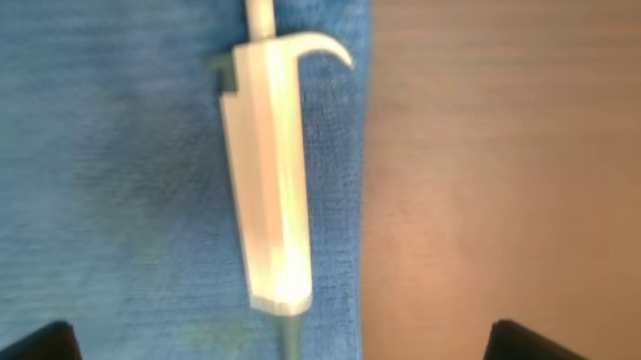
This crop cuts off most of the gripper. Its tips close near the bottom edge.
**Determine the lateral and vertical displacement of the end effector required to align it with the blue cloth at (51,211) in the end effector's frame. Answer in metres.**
Aligning the claw with the blue cloth at (51,211) in gripper coordinates takes 0.112 metres left and 0.023 metres down.

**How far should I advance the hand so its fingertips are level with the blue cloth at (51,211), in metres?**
Along the gripper's pointing direction, the blue cloth at (51,211) lies ahead of the fingertips by 0.097 metres.

